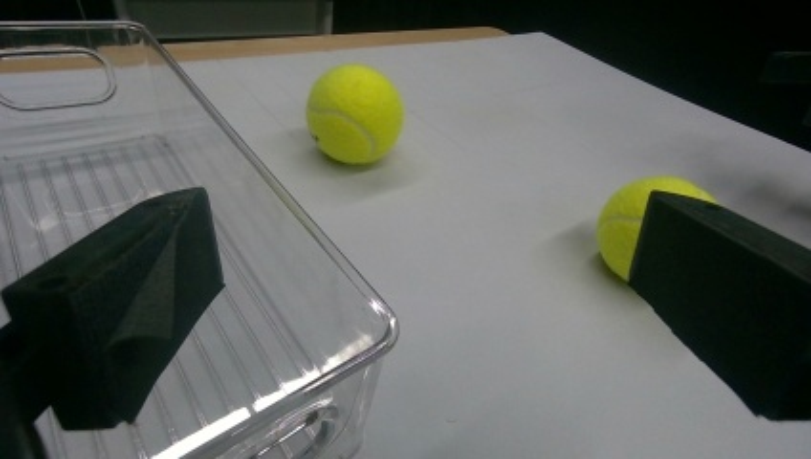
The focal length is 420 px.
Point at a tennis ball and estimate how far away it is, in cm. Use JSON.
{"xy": [352, 102], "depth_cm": 26.2}
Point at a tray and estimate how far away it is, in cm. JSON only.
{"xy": [117, 138], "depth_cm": 27.0}
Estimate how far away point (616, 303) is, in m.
0.24
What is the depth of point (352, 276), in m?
0.13
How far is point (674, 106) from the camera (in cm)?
54.5
